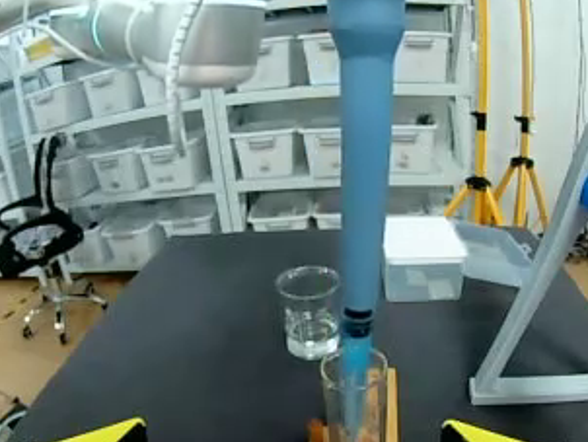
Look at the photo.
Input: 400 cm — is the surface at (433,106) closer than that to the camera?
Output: Yes
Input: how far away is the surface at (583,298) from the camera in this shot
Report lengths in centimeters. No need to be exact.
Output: Depth: 46 cm.
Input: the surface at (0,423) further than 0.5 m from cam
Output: Yes
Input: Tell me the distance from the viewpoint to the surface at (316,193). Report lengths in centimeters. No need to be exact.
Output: Estimated at 222 cm.
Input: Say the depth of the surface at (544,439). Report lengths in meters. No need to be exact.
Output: It's roughly 0.27 m from the lens.
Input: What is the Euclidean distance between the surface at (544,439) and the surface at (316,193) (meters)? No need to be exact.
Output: That's roughly 1.97 m.
